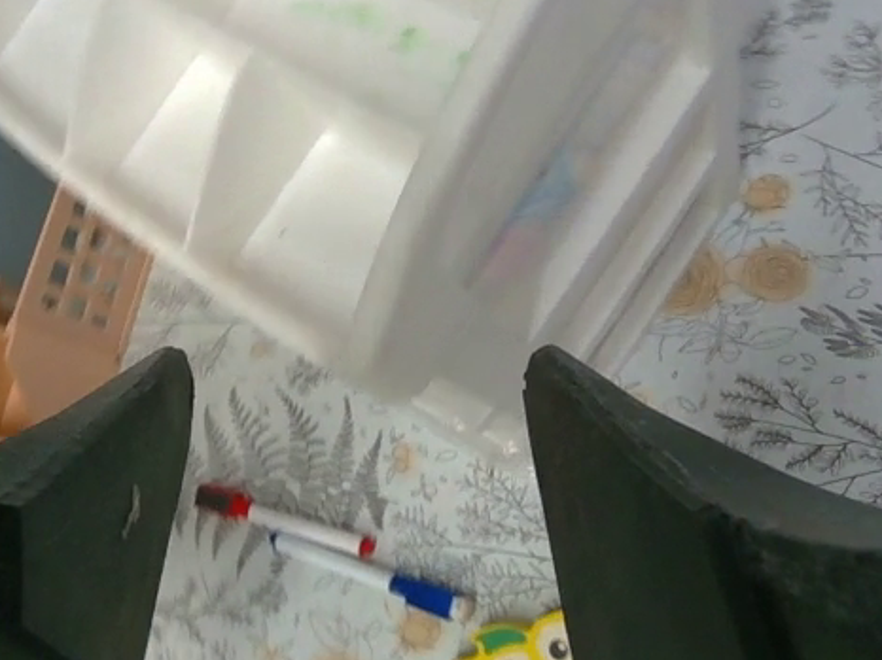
Operator: To have a horizontal scan of the image reach the blue marker located at (428, 596) only after the red marker located at (222, 500), should it begin at the right or left edge?
Robot: Left
Operator: With x increasing rightward in the image, would sorting the list [the red marker located at (222, 500), the blue marker located at (428, 596)] by ascending x leave it unchanged?
Robot: Yes
